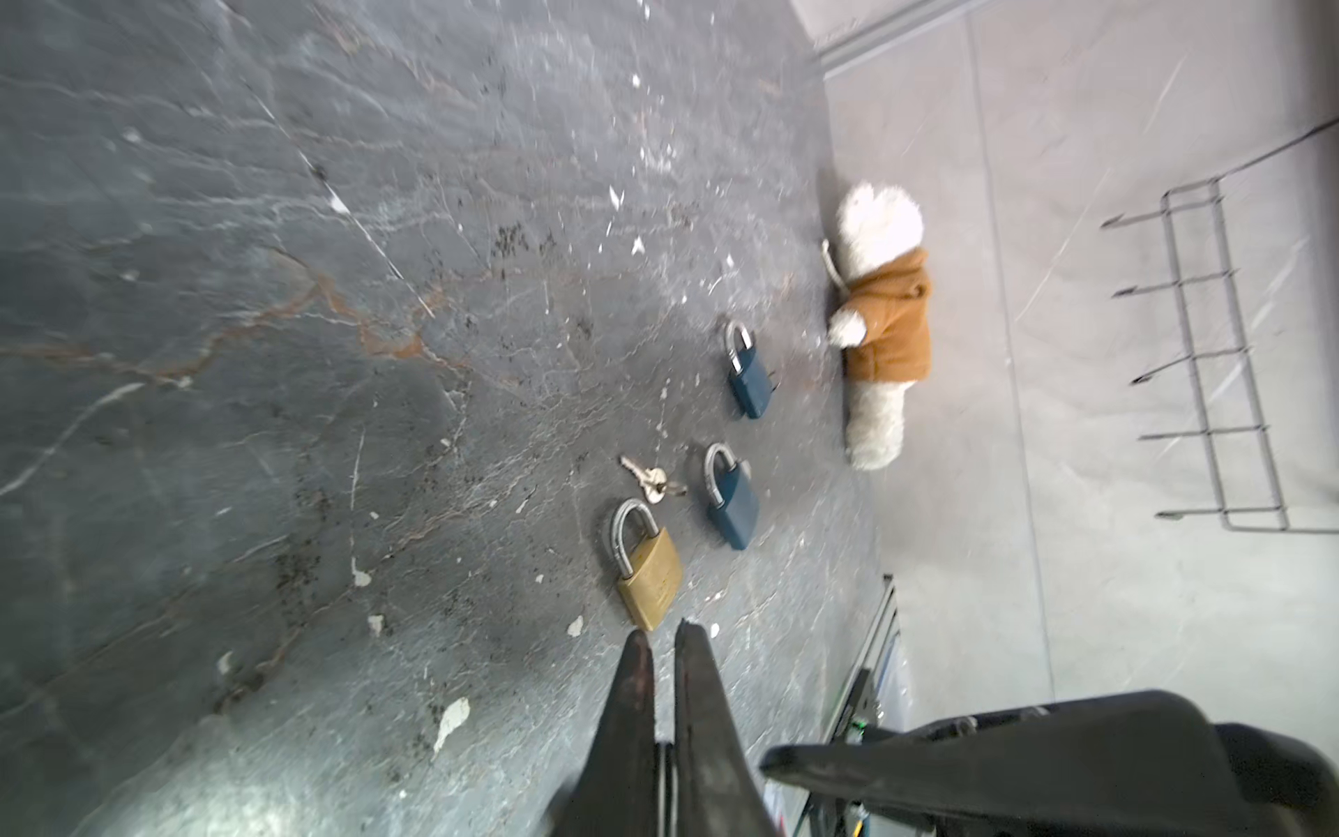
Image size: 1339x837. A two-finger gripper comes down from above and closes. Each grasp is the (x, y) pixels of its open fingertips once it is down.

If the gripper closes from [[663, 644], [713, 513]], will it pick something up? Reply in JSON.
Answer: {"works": false, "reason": "finger_hits_object"}

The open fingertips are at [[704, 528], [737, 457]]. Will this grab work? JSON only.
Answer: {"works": true}

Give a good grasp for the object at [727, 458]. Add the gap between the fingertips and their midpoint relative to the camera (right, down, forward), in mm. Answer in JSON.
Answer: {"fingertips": [[700, 542], [743, 453]], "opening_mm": 75, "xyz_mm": [34, 55, 285]}

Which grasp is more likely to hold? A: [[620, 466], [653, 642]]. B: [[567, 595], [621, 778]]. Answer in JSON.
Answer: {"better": "A", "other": "misses"}

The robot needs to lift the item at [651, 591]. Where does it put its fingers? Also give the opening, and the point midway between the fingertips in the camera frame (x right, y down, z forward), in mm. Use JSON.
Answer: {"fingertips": [[601, 609], [663, 511]], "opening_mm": 57, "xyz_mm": [-15, 67, 212]}

